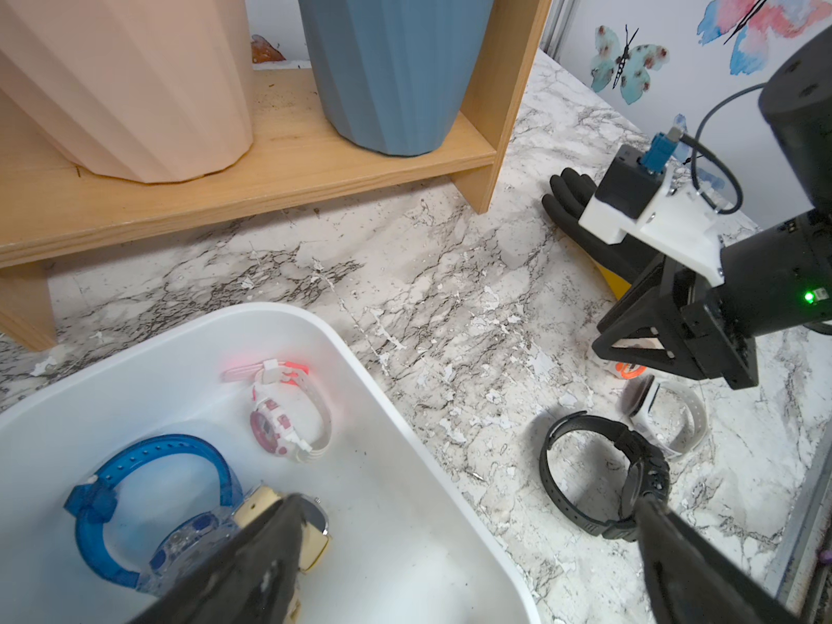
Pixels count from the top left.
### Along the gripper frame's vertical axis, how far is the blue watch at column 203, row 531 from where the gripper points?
down by 0.071 m

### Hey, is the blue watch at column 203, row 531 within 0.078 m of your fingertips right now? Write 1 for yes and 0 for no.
0

